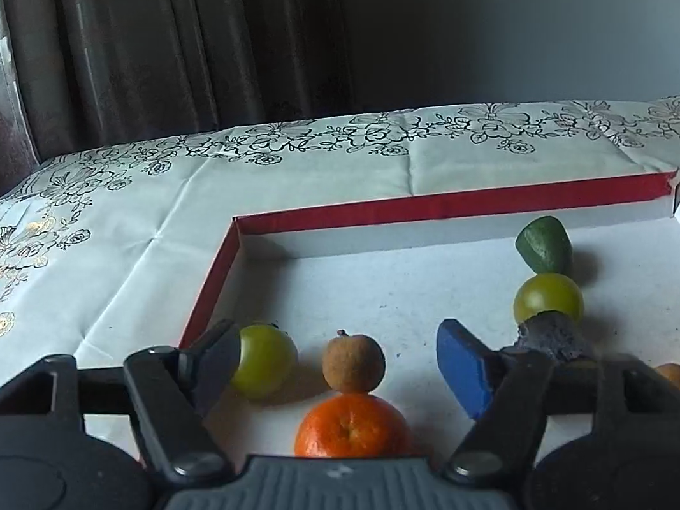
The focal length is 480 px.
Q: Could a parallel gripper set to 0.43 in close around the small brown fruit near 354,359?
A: nope
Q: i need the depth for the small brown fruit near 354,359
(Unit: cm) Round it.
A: The camera is 17 cm from the small brown fruit near 354,359.
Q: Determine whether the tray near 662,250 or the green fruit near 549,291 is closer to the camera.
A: The nearer one is the green fruit.
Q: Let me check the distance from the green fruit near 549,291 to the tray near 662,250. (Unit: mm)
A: Straight line: 122 mm.
